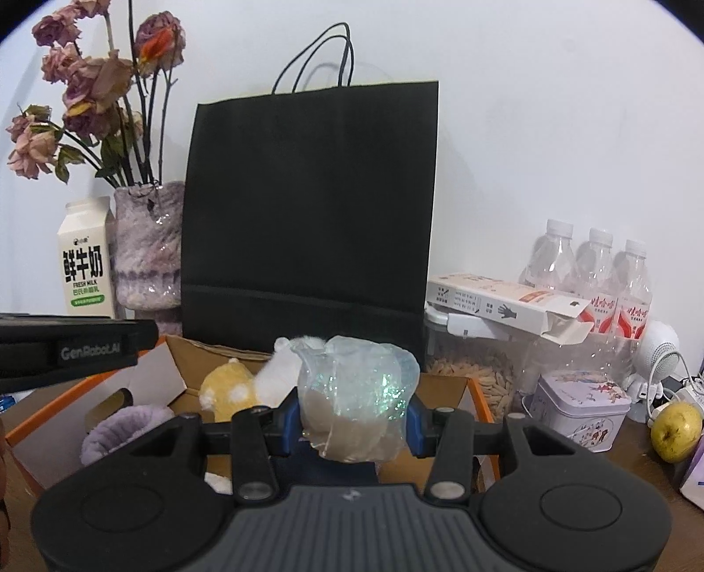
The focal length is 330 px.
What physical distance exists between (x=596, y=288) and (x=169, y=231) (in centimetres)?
50.2

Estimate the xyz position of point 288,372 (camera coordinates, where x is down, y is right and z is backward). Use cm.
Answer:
(4.2, -5.0, -24.6)

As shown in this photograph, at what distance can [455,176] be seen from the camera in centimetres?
34.4

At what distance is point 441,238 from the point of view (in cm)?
37.0

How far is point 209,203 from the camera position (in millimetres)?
291

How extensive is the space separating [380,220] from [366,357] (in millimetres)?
162

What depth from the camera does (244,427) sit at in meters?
0.084

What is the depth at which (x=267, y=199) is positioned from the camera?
0.918 feet

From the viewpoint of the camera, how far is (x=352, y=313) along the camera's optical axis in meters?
0.290

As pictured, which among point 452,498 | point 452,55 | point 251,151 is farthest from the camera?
point 452,55

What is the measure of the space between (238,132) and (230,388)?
23.9 cm

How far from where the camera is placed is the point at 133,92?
0.365 metres

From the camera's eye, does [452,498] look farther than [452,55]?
No

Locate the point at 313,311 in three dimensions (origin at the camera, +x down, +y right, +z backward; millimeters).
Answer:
(-5, -37, -298)

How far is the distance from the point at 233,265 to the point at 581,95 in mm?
475

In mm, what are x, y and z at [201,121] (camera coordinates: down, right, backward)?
(-205, -159, -271)

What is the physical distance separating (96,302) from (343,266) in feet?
1.042

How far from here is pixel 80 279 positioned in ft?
0.978

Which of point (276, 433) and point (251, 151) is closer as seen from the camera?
point (276, 433)

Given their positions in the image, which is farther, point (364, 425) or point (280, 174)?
point (280, 174)

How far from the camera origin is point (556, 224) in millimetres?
306

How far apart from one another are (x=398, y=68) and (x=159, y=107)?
365mm

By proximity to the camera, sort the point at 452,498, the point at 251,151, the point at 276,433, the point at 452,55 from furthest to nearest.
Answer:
the point at 452,55 > the point at 251,151 > the point at 276,433 > the point at 452,498
